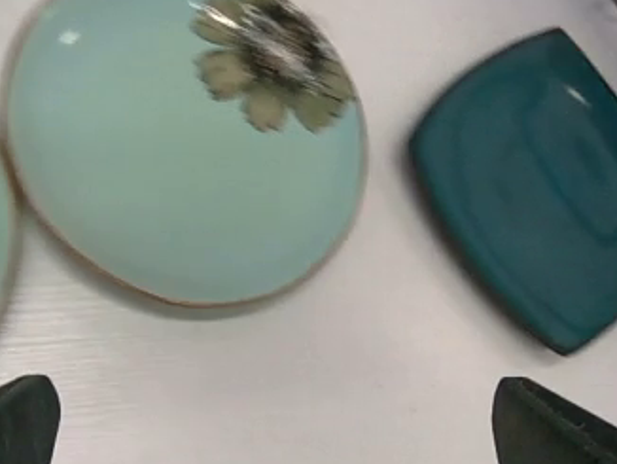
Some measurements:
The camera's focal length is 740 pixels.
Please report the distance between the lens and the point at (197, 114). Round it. Looking through the camera, the point at (197, 114) is about 0.42 m away.
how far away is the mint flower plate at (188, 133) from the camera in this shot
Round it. Seen from the camera, the mint flower plate at (188, 133) lies at a depth of 0.42 m.
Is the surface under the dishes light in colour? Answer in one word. Yes
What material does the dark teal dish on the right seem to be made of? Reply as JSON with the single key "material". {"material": "ceramic"}
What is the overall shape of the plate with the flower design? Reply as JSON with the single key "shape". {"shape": "round"}
